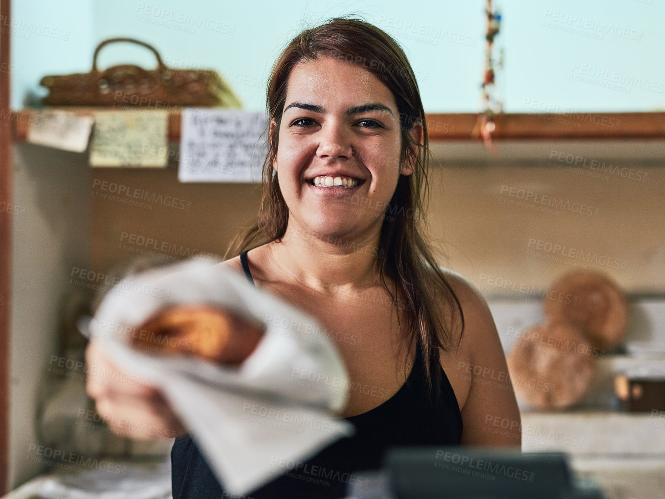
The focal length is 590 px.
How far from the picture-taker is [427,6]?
1.44 metres

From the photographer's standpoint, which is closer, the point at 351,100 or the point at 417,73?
the point at 351,100

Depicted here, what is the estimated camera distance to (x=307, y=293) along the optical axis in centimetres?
83

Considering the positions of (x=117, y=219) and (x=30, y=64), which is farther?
(x=117, y=219)

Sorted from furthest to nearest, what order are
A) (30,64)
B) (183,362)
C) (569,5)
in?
(569,5) → (30,64) → (183,362)

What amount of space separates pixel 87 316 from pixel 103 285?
141mm

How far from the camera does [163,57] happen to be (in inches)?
58.2

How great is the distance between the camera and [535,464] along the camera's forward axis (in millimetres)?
286

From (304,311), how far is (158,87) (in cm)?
60

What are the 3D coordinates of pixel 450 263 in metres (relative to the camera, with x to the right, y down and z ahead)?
(0.29, 0.03, 1.44)

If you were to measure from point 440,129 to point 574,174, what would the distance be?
0.51 meters

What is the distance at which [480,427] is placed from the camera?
0.85 metres

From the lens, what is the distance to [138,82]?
1.15m

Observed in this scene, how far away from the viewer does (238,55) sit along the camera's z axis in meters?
1.49

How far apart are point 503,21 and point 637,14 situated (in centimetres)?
32

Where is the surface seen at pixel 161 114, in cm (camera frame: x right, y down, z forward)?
(-32, -25, 110)

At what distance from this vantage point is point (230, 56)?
1.49 meters

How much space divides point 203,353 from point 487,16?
39.8 inches

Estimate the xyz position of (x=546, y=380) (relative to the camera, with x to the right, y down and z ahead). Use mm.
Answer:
(466, 284, 1275)

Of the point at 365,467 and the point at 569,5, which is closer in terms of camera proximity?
the point at 365,467

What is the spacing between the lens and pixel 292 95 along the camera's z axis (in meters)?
0.77

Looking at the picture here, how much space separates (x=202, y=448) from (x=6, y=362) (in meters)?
0.57

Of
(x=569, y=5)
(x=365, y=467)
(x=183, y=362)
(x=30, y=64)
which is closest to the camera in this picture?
(x=183, y=362)
